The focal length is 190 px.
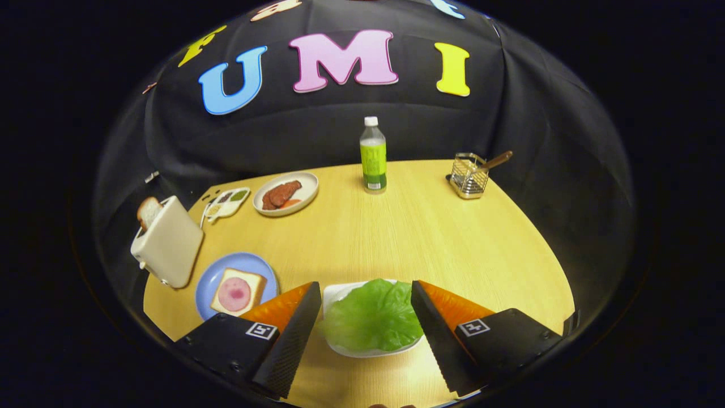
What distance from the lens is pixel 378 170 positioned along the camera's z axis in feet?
1.438

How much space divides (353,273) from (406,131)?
1.942 feet

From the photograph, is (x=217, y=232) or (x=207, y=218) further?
(x=207, y=218)

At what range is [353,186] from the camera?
542 mm

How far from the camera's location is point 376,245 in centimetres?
34.6

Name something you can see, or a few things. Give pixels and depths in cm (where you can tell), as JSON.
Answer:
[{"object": "wooden table", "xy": [408, 238], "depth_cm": 35.4}, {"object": "white tray", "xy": [335, 292], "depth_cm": 26.6}, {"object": "green-labelled bottle", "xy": [373, 156], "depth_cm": 41.0}, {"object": "cream toaster", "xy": [169, 241]}, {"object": "blue plate", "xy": [210, 277]}, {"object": "green lettuce leaf", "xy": [372, 317], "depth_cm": 18.3}]

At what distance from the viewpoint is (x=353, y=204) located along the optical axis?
0.462 meters

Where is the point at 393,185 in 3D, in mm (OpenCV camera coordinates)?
(75, -88, 528)

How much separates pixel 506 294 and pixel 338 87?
0.766 m

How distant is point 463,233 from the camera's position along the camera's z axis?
34.8 centimetres

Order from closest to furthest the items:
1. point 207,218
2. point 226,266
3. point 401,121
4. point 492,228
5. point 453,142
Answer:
point 226,266 < point 492,228 < point 207,218 < point 401,121 < point 453,142

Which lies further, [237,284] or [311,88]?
[311,88]

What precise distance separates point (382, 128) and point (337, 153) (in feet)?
0.645

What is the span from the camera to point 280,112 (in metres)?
0.518

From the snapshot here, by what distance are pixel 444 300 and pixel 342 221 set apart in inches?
13.00

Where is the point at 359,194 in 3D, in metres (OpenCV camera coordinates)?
(-0.020, -0.052, 0.499)

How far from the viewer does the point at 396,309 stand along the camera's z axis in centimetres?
18.9

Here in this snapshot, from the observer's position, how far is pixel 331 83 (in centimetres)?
47.0
